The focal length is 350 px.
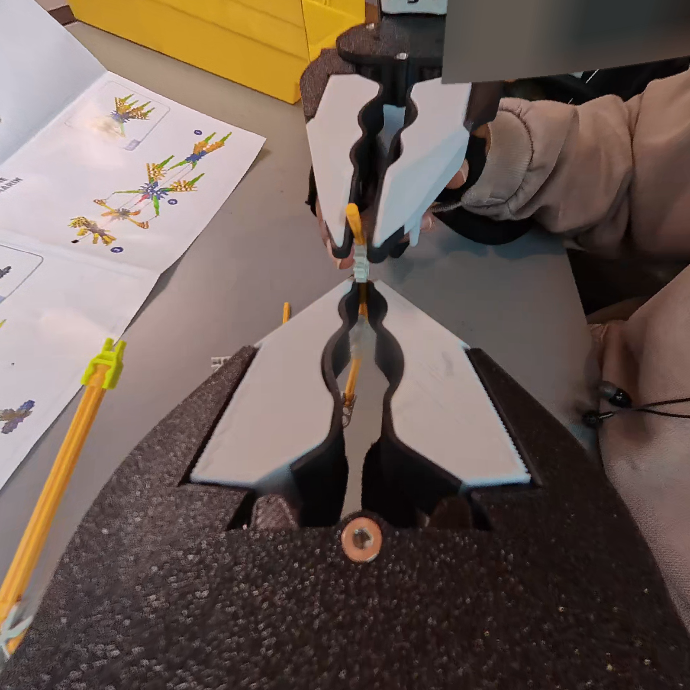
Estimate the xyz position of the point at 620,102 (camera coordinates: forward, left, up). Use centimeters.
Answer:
(29.0, -26.0, 22.9)

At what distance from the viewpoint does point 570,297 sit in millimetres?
298

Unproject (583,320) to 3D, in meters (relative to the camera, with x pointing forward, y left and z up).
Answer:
(0.285, -0.207, 0.023)

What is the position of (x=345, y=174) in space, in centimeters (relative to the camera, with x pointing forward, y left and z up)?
(11.6, -0.1, 6.0)

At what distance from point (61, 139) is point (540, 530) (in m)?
0.383

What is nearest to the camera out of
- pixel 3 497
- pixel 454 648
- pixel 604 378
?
pixel 454 648

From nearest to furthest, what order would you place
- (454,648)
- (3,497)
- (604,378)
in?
(454,648)
(3,497)
(604,378)

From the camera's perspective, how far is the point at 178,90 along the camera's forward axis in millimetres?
355

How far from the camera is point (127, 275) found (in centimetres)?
22.8

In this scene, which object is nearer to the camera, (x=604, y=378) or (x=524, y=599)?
(x=524, y=599)

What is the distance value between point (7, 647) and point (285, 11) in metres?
0.450

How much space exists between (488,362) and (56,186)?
31.8 cm

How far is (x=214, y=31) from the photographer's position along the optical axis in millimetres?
345

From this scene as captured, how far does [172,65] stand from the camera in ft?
1.246

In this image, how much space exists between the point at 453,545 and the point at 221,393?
0.192ft

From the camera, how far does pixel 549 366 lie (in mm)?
252

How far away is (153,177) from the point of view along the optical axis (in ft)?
0.916

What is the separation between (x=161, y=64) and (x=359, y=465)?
468 mm

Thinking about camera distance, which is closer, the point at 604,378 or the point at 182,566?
the point at 182,566

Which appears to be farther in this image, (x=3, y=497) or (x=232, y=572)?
(x=3, y=497)

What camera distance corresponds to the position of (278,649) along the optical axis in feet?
0.150

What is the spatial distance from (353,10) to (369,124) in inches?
18.20

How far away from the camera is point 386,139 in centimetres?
17.2
